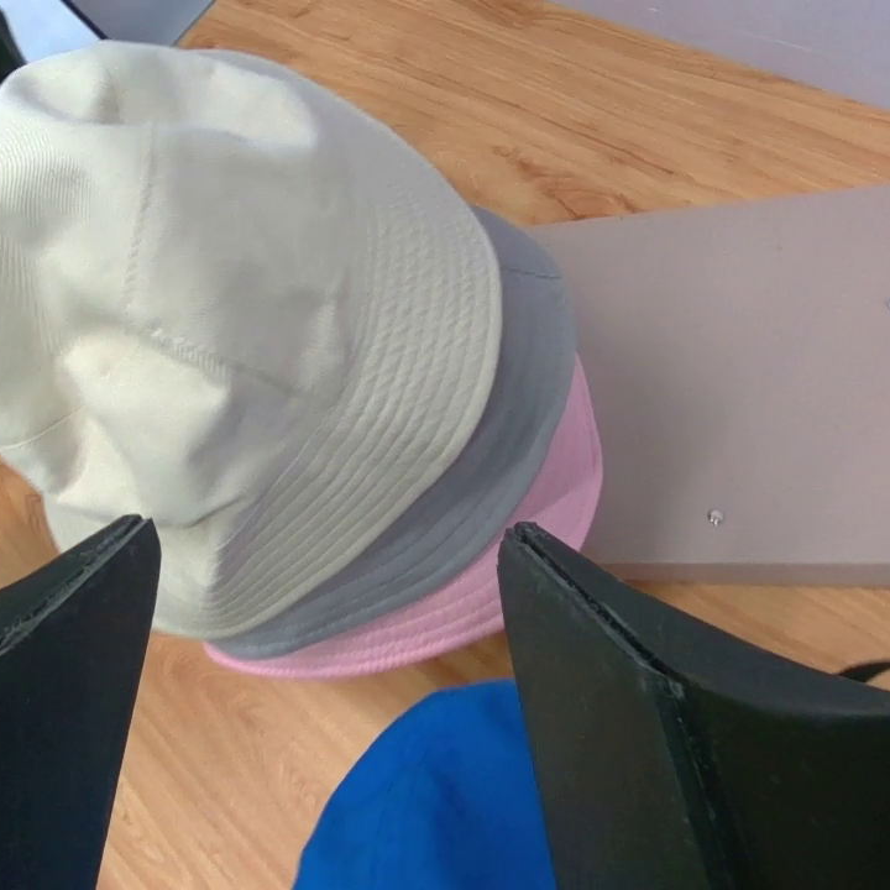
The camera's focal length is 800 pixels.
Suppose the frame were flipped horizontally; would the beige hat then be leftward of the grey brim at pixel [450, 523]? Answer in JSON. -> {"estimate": "no"}
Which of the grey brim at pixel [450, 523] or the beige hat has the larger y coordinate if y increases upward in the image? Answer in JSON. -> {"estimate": "the beige hat"}
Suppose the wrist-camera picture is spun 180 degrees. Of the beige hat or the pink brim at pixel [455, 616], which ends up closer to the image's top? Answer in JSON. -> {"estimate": "the pink brim"}
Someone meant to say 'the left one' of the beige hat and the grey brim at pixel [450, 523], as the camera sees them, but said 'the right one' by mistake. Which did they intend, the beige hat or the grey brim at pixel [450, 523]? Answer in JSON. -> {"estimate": "the beige hat"}
